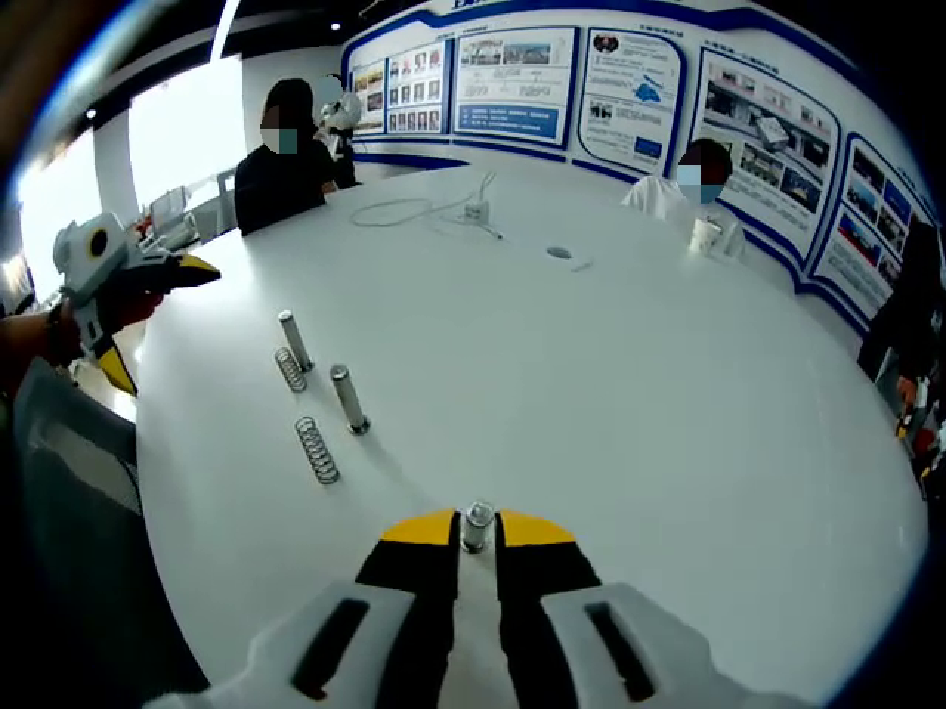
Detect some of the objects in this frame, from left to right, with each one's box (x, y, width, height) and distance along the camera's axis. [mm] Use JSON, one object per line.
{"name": "metal spring", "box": [275, 347, 32, 46], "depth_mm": 242}
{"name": "metal spring", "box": [294, 417, 46, 67], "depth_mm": 193}
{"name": "white power adapter", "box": [464, 199, 27, 26], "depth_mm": 481}
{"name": "white paper cup", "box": [689, 219, 32, 35], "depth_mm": 536}

